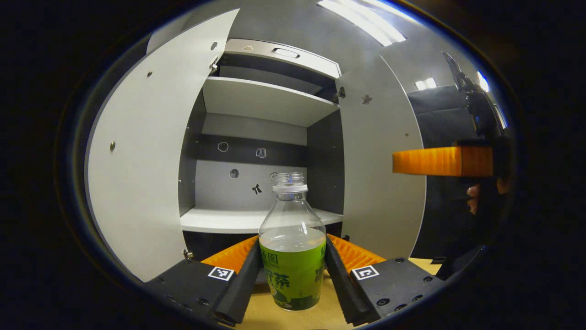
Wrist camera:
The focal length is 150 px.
how far away is the point at 336,190 from the camera in this shot
Tell me briefly.
Answer:
Roughly 49.6 centimetres from the viewpoint.
For this image, determine the depth of the bottle @ 292,247. Tell me briefly.
Answer:
The bottle @ 292,247 sits about 9.7 centimetres away.
Camera distance of the point at 215,139? Tell me briefly.
Answer:
I'd say 54.3 centimetres.
Give me the difference in range between the point at 180,210 and the point at 212,265, the first being farther. Tell me briefly.
Answer:
Around 21.9 centimetres, I think.
What depth would a depth sensor at the camera report for the point at 285,271? Tell me briefly.
Answer:
It's roughly 9.4 centimetres from the lens.
